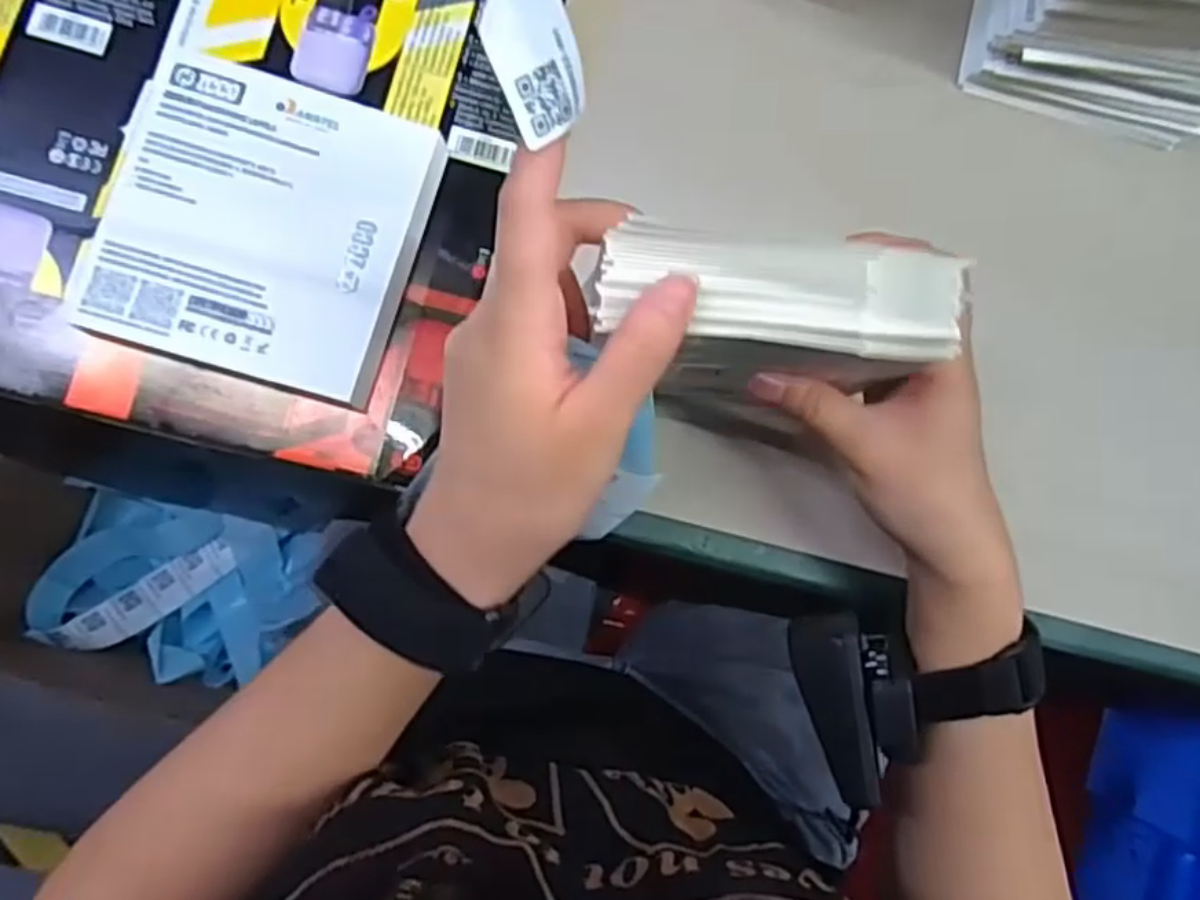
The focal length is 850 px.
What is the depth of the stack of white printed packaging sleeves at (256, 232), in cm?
34.9
